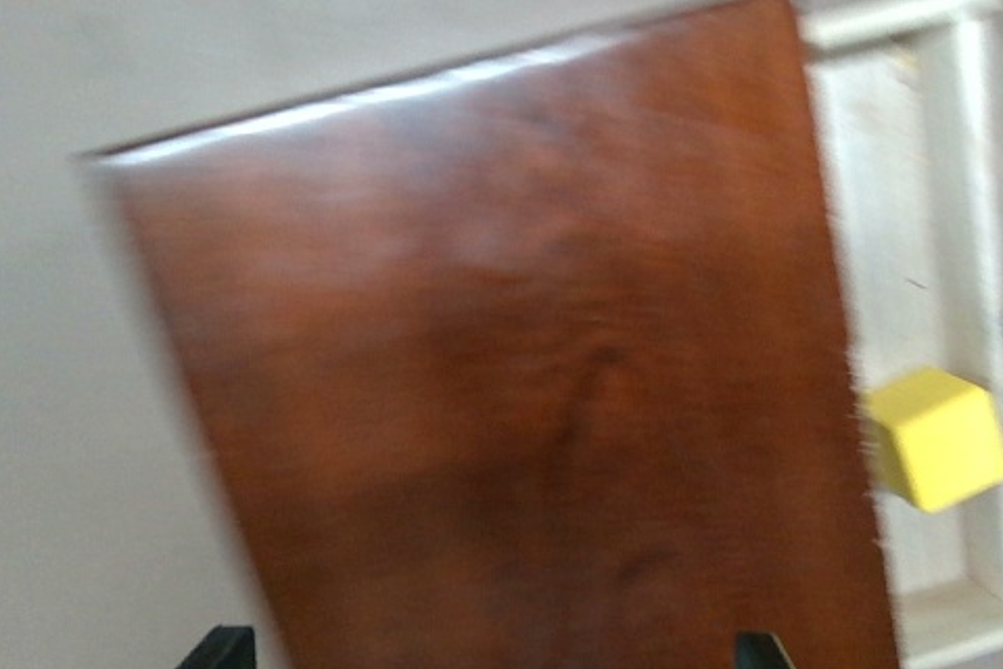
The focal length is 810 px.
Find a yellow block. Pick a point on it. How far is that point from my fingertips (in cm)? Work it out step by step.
Where the fingertips would meet: at (496, 650), depth ≈ 16.4 cm
Yellow block: at (939, 427), depth ≈ 39.0 cm
Ahead = object depth − fingertip depth = 39.0 − 16.4 = 22.6 cm
Right of the fingertips ≈ 20.0 cm
Down from the fingertips ≈ -2.2 cm
Distance = √(ahead² + right² + down²) = √(22.6² + 20.0² + (-2.2)²) = 30.3 cm
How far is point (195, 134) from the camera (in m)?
0.28
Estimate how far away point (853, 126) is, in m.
0.40
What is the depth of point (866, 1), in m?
0.50
